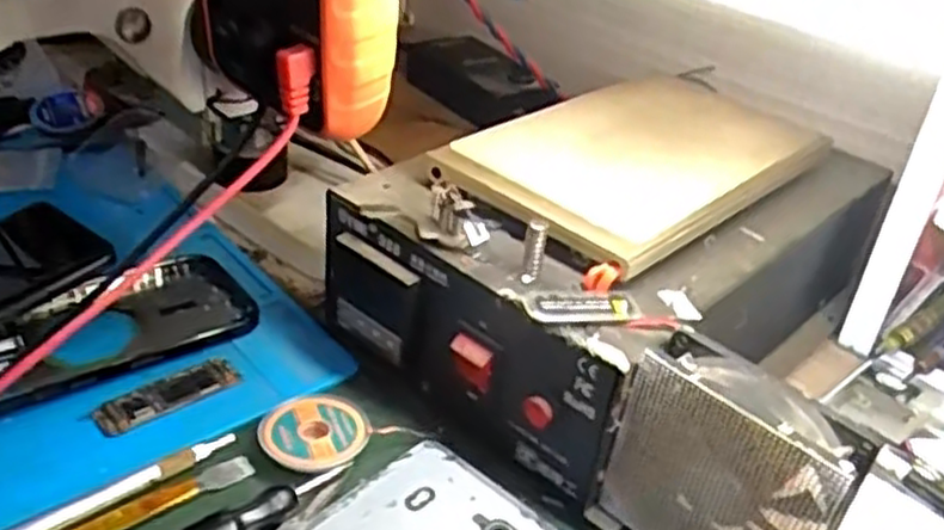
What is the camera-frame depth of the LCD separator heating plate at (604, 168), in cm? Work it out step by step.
Opposite edges: (428, 153), (830, 141)
True size across the line of sight ~ 19.5 cm
Size in the image = sqrt((830 - 428)**2 + (153 - 141)**2) = 402 px
Focal length ~ 890 px
Depth = focal length * true size / size in the image = 890 * 19.5 / 402 = 43.2 cm
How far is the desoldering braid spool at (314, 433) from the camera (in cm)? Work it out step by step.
Opposite edges: (256, 431), (372, 431)
True size across the line of sight ~ 5.0 cm
Size in the image = 372 - 256 = 116 px
Depth = focal length * true size / size in the image = 890 * 5.0 / 116 = 38.4 cm
